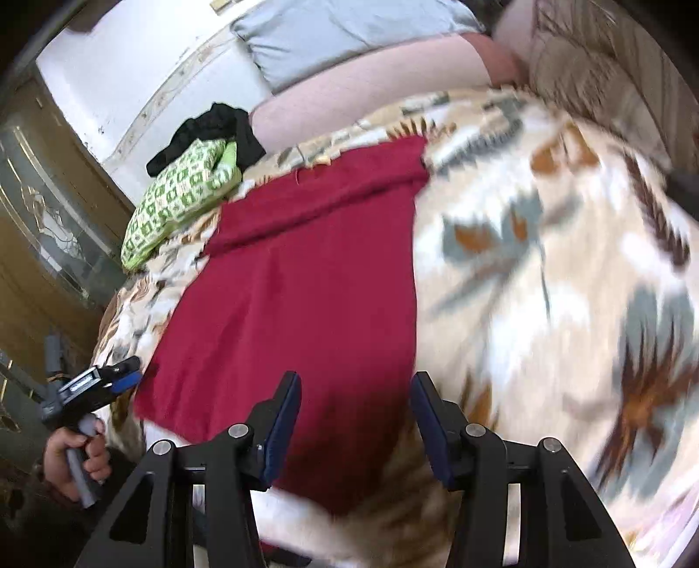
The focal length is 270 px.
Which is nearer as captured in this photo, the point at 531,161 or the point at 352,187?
the point at 531,161

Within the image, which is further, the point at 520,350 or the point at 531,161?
the point at 531,161

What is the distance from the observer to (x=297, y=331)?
221 mm

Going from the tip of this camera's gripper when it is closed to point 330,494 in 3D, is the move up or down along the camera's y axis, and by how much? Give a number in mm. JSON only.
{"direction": "down", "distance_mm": 74}

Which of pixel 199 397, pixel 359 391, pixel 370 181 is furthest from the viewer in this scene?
pixel 370 181

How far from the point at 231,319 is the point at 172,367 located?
0.10 meters

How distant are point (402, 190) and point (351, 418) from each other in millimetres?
248

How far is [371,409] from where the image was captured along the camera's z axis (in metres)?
0.15

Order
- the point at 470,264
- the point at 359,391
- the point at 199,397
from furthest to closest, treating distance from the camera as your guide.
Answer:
1. the point at 199,397
2. the point at 470,264
3. the point at 359,391

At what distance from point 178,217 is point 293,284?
1.932 feet

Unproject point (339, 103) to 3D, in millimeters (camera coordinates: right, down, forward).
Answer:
(-29, -489, 506)

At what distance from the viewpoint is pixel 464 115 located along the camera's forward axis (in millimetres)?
362

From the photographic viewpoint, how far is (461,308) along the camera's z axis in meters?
0.17

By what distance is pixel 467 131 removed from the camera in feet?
1.02

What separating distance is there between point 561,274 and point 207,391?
0.31m

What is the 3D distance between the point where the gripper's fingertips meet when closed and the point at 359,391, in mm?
40

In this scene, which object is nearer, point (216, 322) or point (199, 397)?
point (199, 397)

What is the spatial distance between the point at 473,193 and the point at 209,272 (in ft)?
1.26

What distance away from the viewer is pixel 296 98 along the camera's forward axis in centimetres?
52.8

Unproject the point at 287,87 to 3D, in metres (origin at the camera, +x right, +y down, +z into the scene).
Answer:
(-0.185, -0.645, 0.571)

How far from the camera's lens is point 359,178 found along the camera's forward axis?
1.152 feet

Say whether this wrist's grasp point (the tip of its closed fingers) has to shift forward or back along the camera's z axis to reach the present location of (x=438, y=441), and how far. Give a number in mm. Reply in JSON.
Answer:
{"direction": "back", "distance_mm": 53}

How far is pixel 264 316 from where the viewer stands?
252mm

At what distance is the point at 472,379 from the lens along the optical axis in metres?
0.14

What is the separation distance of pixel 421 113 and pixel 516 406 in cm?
51.3

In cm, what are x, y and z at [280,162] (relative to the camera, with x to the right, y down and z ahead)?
(-18.0, -37.3, 59.9)

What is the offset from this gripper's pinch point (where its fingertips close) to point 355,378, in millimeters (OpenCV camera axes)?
(2, 9, 44)
